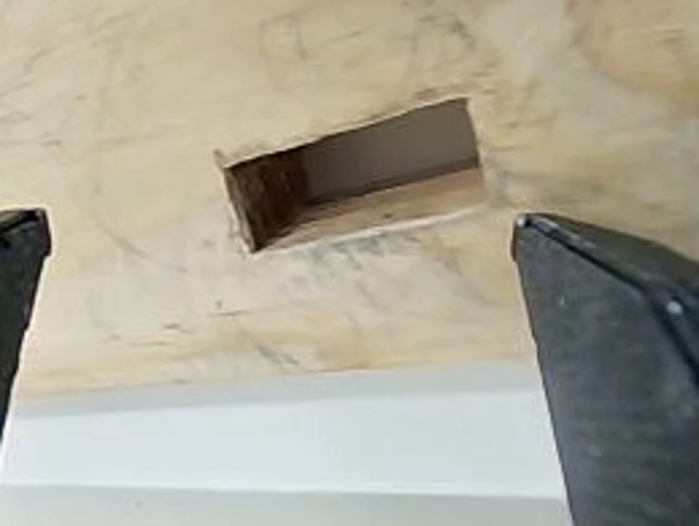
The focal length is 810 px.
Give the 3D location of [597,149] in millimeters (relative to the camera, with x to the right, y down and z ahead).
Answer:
(27, -13, 91)

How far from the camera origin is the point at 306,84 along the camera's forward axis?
0.10 m

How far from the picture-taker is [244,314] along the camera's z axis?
0.12 metres

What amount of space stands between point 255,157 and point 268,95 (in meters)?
0.01

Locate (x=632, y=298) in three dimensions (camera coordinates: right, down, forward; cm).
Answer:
(2.4, 0.3, 7.1)

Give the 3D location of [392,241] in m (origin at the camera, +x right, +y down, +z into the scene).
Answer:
(0.005, -0.003, 0.104)

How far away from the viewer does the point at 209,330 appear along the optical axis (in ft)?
0.40

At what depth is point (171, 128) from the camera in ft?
0.38

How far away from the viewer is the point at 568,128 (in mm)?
92

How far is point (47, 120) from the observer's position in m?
0.13

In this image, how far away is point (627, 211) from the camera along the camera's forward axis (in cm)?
9.2

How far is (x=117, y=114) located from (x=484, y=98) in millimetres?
56

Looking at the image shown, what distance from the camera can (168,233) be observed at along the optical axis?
12.0cm

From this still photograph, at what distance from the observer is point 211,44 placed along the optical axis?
108mm
